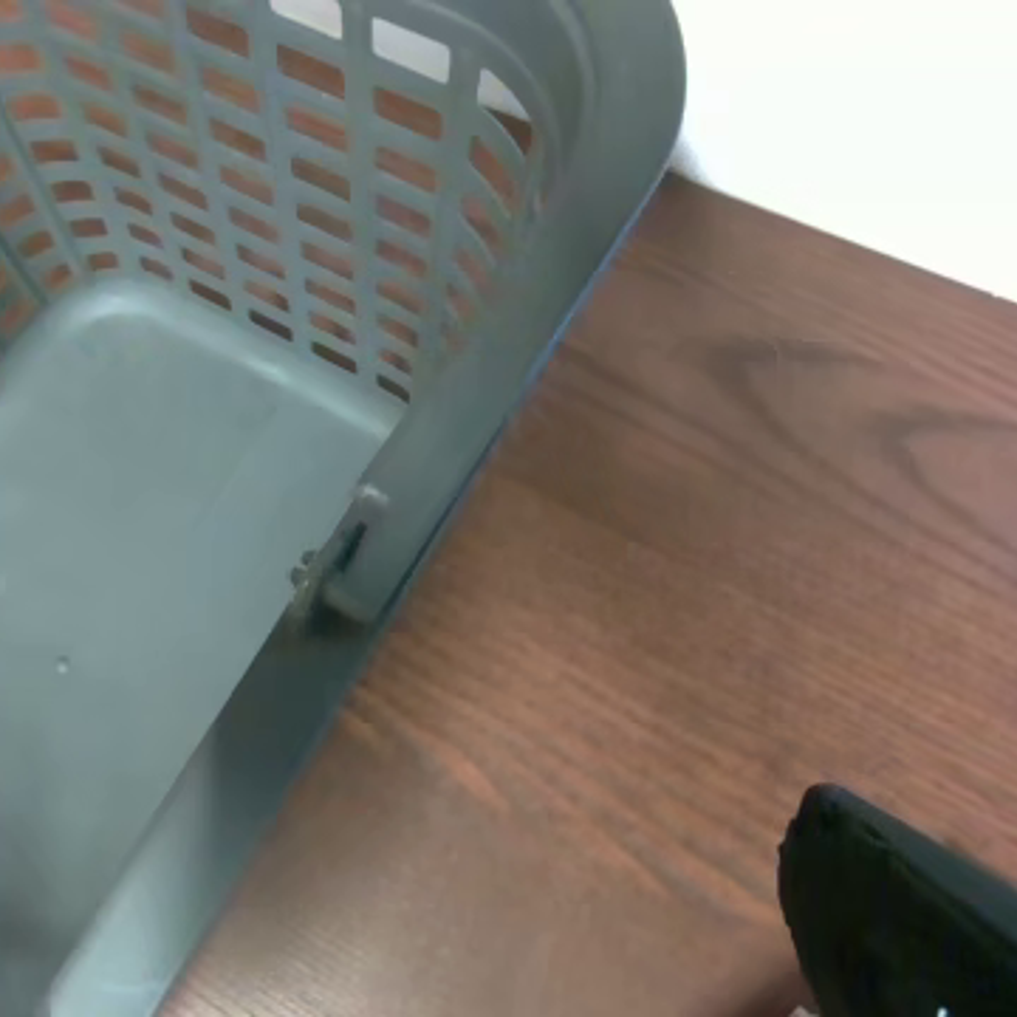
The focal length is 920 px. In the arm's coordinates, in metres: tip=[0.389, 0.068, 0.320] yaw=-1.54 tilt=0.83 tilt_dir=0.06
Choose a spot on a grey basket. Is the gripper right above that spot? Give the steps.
Grey basket: pixel (105, 272)
Spot straight below the gripper: (391, 858)
Offset right in the picture ≈ -0.143 m
Offset up in the picture ≈ 0.273 m
Picture right, in the arm's axes = (cos(yaw), sin(yaw)) = (cos(-1.54), sin(-1.54)) = (0.031, -1.000)
Picture up, in the arm's axes = (-sin(yaw), cos(yaw)) = (1.000, 0.031)
Move = offset right · picture right + offset up · picture up = -0.143 · (0.031, -1.000) + 0.273 · (1.000, 0.031) = (0.269, 0.151) m
Target = tip + move = (0.389, 0.068) + (0.269, 0.151) = (0.658, 0.219) m
Distance to move = √(0.269² + 0.151²) = 0.308 m
Lined up (within 0.02 m)? 0.308 ≥ 0.02, so no
